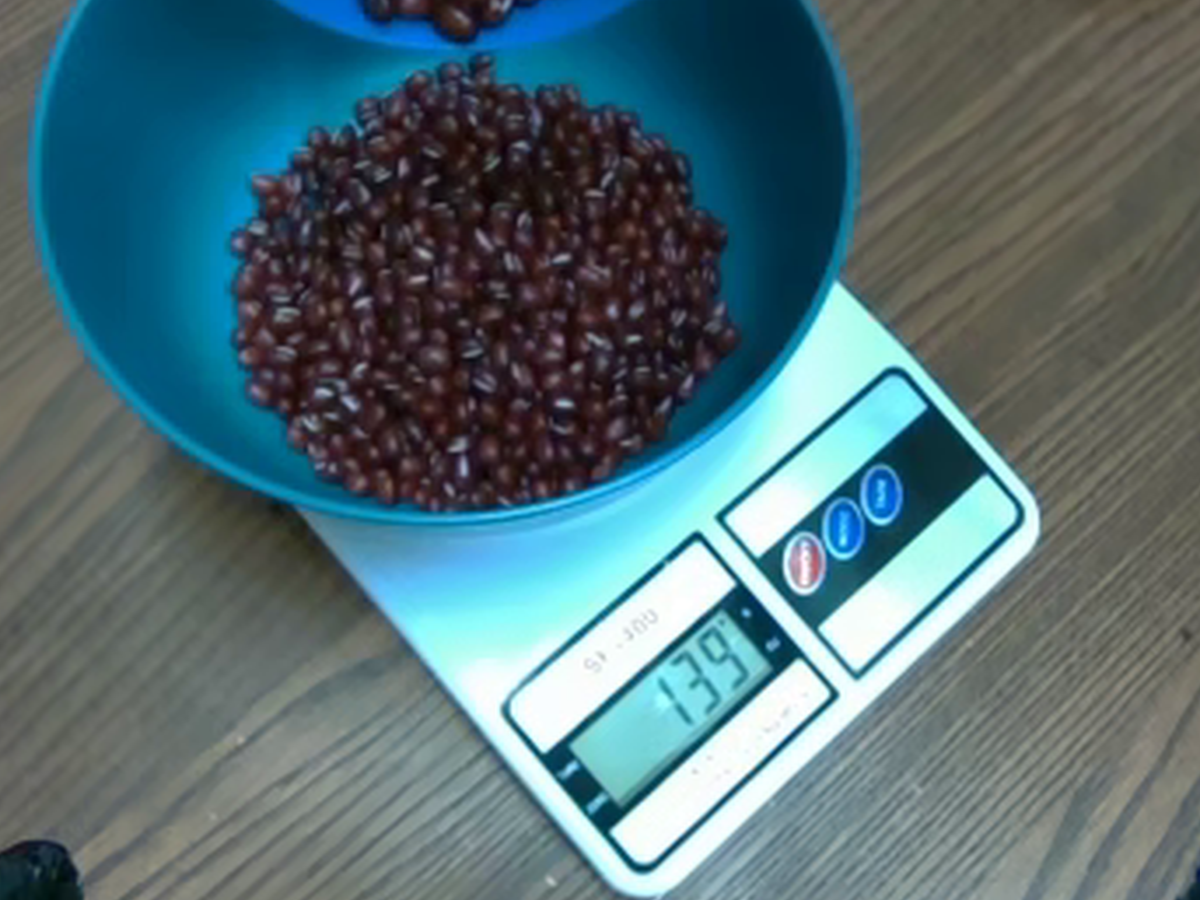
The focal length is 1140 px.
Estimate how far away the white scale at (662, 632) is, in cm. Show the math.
Real size ≈ 15.0 cm
Opposite edges: (472, 715), (907, 358)
Size in the image = √((907 − 472)² + (715 − 358)²) = 563 px
Depth = focal length × real size / size in the image = 1140 × 15.0 / 563 = 30.4 cm
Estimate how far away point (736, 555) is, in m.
0.294
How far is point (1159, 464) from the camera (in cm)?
33.0
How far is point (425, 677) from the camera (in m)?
0.300
